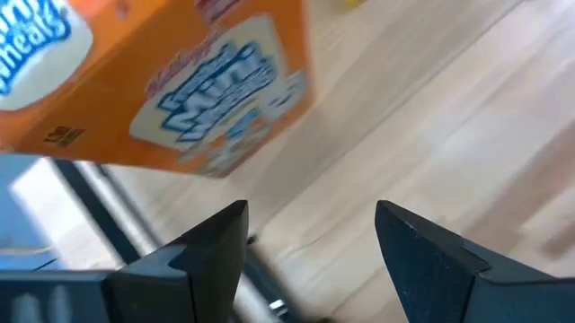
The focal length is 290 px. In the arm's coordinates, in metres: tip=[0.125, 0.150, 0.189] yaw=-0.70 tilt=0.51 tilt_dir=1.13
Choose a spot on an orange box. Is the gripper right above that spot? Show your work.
Orange box: at (206, 99)
Where the gripper would land: (326, 208)
Offset right in the image ~ -0.032 m
Offset up in the image ~ 0.036 m
Image right, in the arm's axes = (cos(yaw), sin(yaw)) = (cos(-0.70), sin(-0.70)) = (0.765, -0.644)
Image up, in the arm's axes = (-sin(yaw), cos(yaw)) = (0.644, 0.765)
Move = offset right * image right + offset up * image up = -0.032 * (0.765, -0.644) + 0.036 * (0.644, 0.765) = (-0.001, 0.048) m
New position = tip + move = (0.125, 0.150) + (-0.001, 0.048) = (0.124, 0.198) m
Distance to move = sqrt((-0.001)**2 + 0.048**2) = 0.048 m
Lined up (within 0.02 m)? 0.048 >= 0.02, so no
